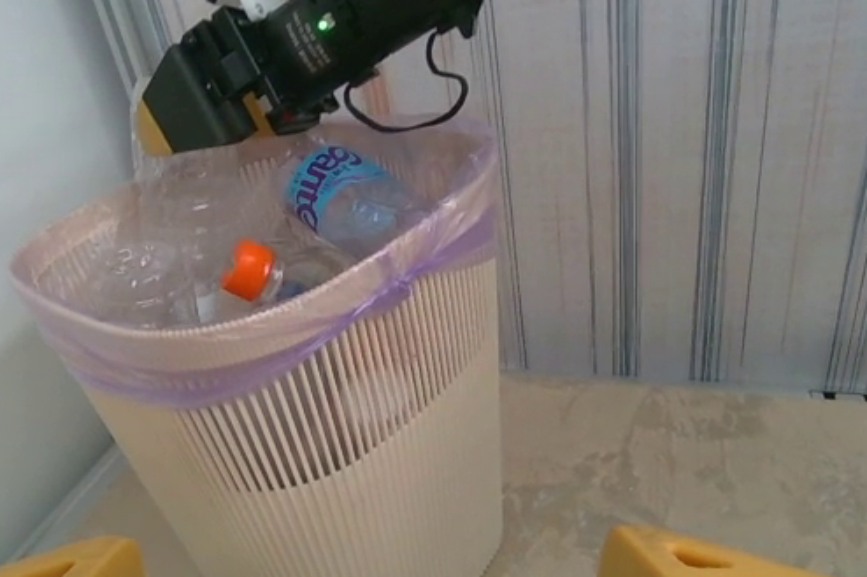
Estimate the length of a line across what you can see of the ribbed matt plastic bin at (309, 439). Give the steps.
True size ≈ 24.1 cm
Edges: (92, 400), (498, 393)
Apparent size = √((498 − 92)² + (400 − 393)²) = 406 px
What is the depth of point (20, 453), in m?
0.690
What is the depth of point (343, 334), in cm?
30.9
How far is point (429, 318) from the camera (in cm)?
34.8
